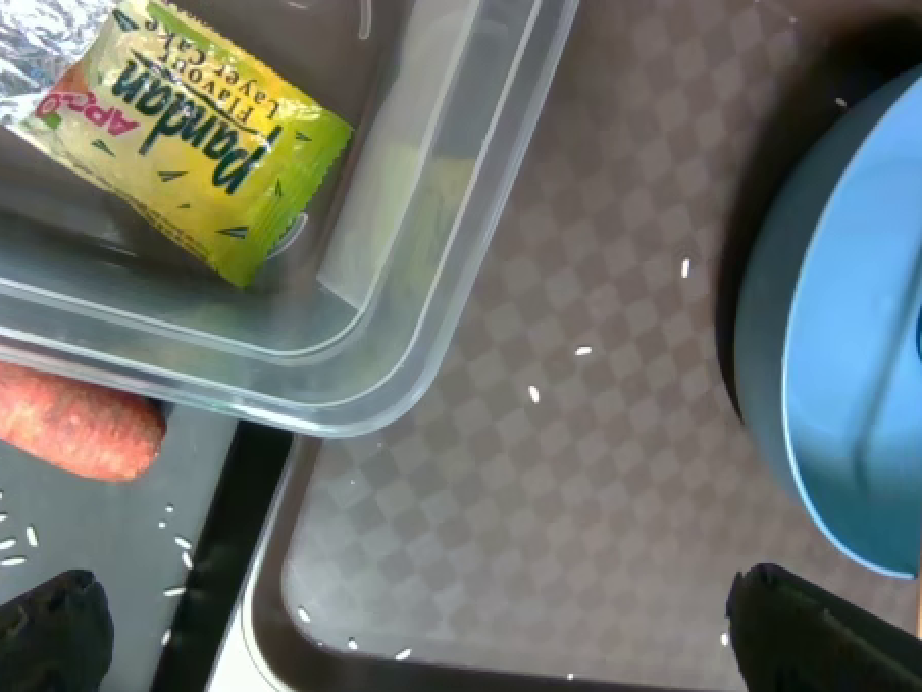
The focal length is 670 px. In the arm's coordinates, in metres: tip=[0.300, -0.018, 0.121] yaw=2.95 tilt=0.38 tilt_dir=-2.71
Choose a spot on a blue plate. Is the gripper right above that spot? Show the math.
Blue plate: pixel (847, 258)
Where the gripper would land: (289, 383)
Gap right in the picture ≈ 0.225 m
Gap up in the picture ≈ 0.038 m
Picture right, in the arm's axes = (cos(yaw), sin(yaw)) = (cos(2.95), sin(2.95)) = (-0.982, 0.190)
Picture up, in the arm's axes = (-sin(yaw), cos(yaw)) = (-0.190, -0.982)
Move = gap right × picture right + gap up × picture up = 0.225 × (-0.982, 0.190) + 0.038 × (-0.190, -0.982) = (-0.228, 0.005) m
Target = tip + move = (0.300, -0.018) + (-0.228, 0.005) = (0.072, -0.013) m
Length of the move = √((-0.228)² + 0.005²) = 0.228 m
Lined up (within 0.02 m)? 0.228 ≥ 0.02, so no
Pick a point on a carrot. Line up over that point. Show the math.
Carrot: pixel (90, 427)
Where the gripper would land: (289, 383)
Gap right in the picture ≈ -0.056 m
Gap up in the picture ≈ -0.002 m
Picture right, in the arm's axes = (cos(yaw), sin(yaw)) = (cos(2.95), sin(2.95)) = (-0.982, 0.190)
Picture up, in the arm's axes = (-sin(yaw), cos(yaw)) = (-0.190, -0.982)
Move = gap right × picture right + gap up × picture up = -0.056 × (-0.982, 0.190) + (-0.002) × (-0.190, -0.982) = (0.055, -0.009) m
Target = tip + move = (0.300, -0.018) + (0.055, -0.009) = (0.355, -0.027) m
Length of the move = √(0.055² + (-0.009)²) = 0.056 m
Lined up already (within 0.02 m)? 0.056 ≥ 0.02, so no
